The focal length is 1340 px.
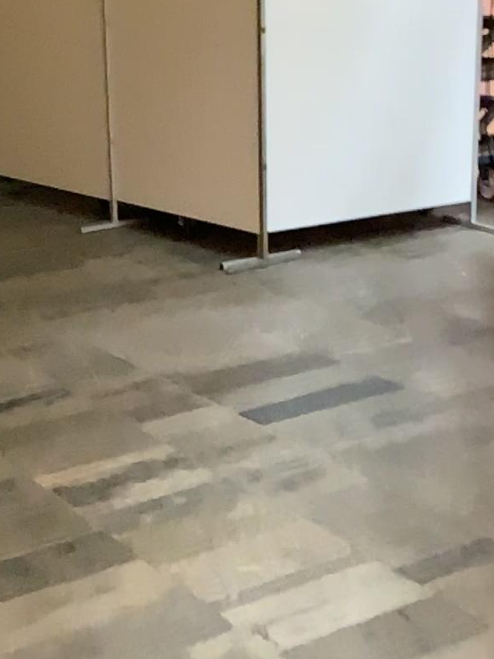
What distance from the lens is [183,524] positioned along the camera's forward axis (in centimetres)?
348

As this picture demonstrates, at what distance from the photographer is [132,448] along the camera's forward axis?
3.98 metres

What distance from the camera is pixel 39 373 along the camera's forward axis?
4.64 m

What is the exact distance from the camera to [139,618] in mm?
2991

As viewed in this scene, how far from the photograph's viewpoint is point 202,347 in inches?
191

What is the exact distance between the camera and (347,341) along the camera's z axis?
4892 mm
